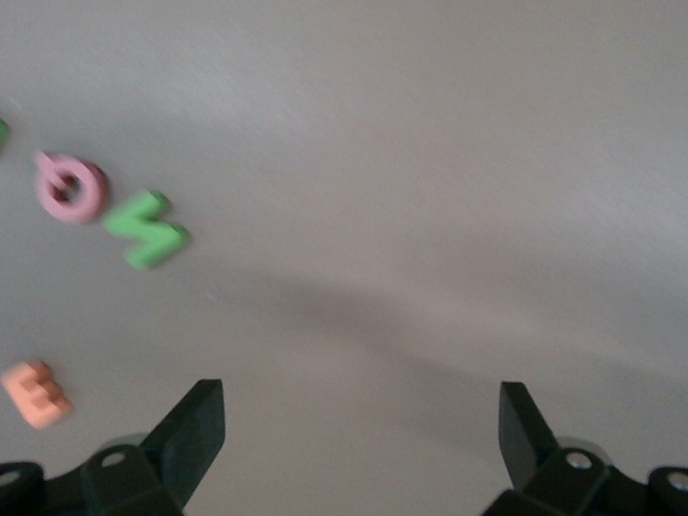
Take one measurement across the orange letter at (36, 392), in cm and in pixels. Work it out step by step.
Real span ≈ 3.8 cm
Edge pixels: (18, 363), (54, 422)
Span in pixels = sqrt((54 - 18)^2 + (422 - 363)^2) = 69 px
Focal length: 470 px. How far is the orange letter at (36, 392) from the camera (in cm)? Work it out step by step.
Depth = focal length * real span / span in pixels = 470 * 3.8 / 69 = 25.9 cm
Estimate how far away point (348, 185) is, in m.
0.24
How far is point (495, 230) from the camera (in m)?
0.23
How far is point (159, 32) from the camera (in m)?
0.24
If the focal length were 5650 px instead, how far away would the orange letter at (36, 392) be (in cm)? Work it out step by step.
Depth = focal length * real span / span in pixels = 5650 * 3.8 / 69 = 311.2 cm
